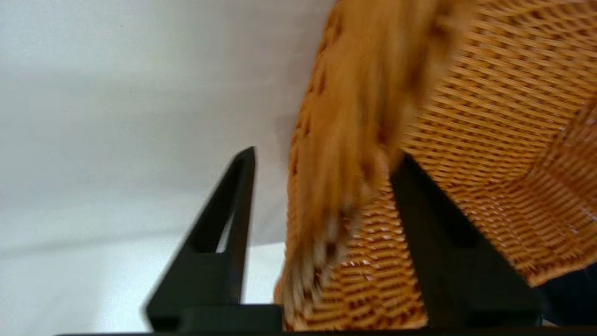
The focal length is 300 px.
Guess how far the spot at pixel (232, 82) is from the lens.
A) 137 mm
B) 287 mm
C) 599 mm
A
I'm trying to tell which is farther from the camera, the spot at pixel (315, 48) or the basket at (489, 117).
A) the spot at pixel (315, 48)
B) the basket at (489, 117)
B
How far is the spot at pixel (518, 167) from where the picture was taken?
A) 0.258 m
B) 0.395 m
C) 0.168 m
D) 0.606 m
A
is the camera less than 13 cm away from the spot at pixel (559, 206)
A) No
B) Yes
A
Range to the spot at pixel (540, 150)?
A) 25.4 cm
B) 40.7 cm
A
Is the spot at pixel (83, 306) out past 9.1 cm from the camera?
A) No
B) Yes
B
